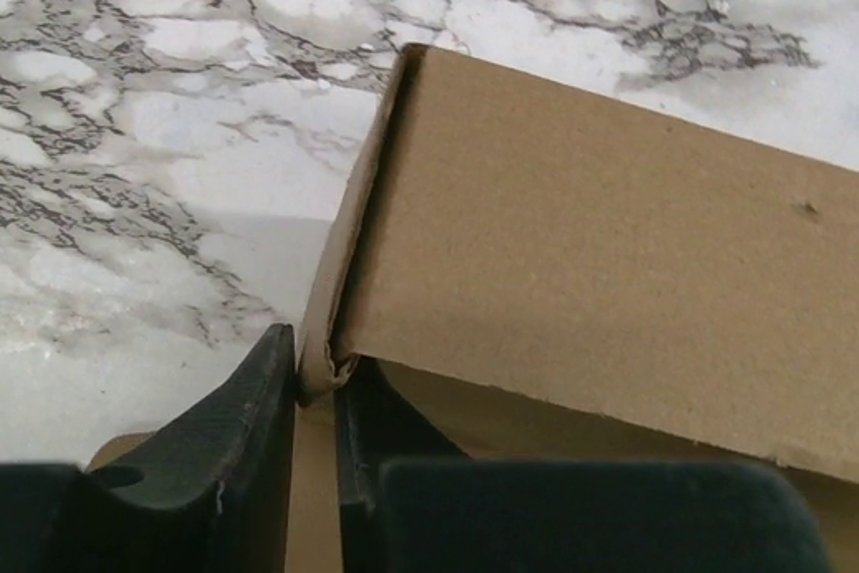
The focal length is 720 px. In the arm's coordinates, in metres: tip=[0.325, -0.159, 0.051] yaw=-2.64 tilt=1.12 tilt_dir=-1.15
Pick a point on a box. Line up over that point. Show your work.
Box: at (628, 287)
Where the gripper would land: (314, 340)
Error right in the image ≈ 0.034 m
Error up in the image ≈ 0.001 m
Image right, in the arm's axes = (cos(yaw), sin(yaw)) = (cos(-2.64), sin(-2.64)) = (-0.877, -0.481)
Image up, in the arm's axes = (-sin(yaw), cos(yaw)) = (0.481, -0.877)
Move = error right · image right + error up · image up = 0.034 · (-0.877, -0.481) + 0.001 · (0.481, -0.877) = (-0.029, -0.017) m
New position = tip + move = (0.325, -0.159) + (-0.029, -0.017) = (0.296, -0.176) m
Length of the move = √((-0.029)² + (-0.017)²) = 0.034 m
Lined up before the move (within 0.02 m)? 0.034 ≥ 0.02, so no
